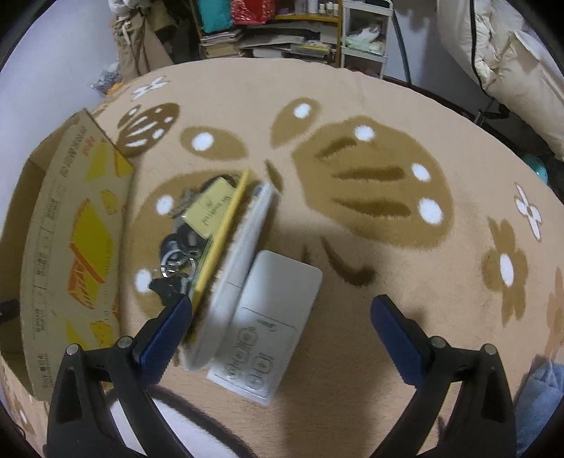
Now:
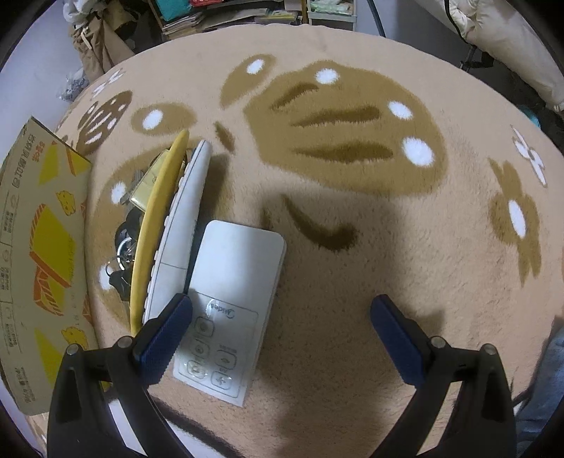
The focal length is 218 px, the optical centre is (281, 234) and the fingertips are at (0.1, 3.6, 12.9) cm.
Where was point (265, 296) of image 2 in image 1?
[303, 315]
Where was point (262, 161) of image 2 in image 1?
[307, 205]
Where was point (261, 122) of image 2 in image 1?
[307, 168]
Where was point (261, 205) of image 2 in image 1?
[303, 243]
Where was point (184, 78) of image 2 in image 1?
[234, 106]
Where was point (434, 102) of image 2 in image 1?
[450, 165]
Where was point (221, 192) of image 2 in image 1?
[271, 227]
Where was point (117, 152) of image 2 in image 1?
[164, 164]
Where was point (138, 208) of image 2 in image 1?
[189, 225]
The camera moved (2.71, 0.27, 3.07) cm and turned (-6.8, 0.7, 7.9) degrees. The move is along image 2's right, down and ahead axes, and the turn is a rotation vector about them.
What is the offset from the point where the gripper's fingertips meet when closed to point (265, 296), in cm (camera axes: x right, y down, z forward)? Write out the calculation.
Match in image 1: (303, 315)
Lens distortion: small
Corrected for the turn = (303, 315) rotated by (6.8, -0.7, -7.9) degrees = (308, 283)
Shift in x = 308 - 265 = 43 px
Pixels from centre = 308 - 281 = 27 px
Depth = (focal length * move right - pixels from centre * move ahead) / shift = (218 * 2.71 - 27 * 3.07) / 43 = (590.78 - 82.89) / 43 = 507.89 / 43 = 11.8 cm
Right of the camera = (x - centre x) * depth / focal length = (265 - 281) * 11.8 / 218 = -0.9 cm
Down from the camera = (y - centre y) * depth / focal length = (296 - 234) * 11.8 / 218 = 3.4 cm
From the fingertips = (right, down, depth) - fingertips = (-0.9, 3.4, 11.8) - (0.1, 3.6, 12.9) = (-1.0, -0.2, -1.1) cm
Would the fingertips close on that exact spot? yes
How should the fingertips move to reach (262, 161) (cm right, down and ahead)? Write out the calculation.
Match in image 1: (307, 205)
Lens distortion: small
Corrected for the turn = (307, 205) rotated by (6.8, -0.7, -7.9) degrees = (299, 175)
Shift in x = 299 - 262 = 37 px
Pixels from centre = 299 - 281 = 18 px
Depth = (focal length * move right - pixels from centre * move ahead) / shift = (218 * 2.71 - 18 * 3.07) / 37 = (590.78 - 55.26) / 37 = 535.52 / 37 = 14.5 cm
Right of the camera = (x - centre x) * depth / focal length = (262 - 281) * 14.5 / 218 = -1.3 cm
Down from the camera = (y - centre y) * depth / focal length = (161 - 234) * 14.5 / 218 = -4.9 cm
From the fingertips = (right, down, depth) - fingertips = (-1.3, -4.9, 14.5) - (0.1, 3.6, 12.9) = (-1.4, -8.5, 1.6) cm
Would the fingertips close on that exact spot? no
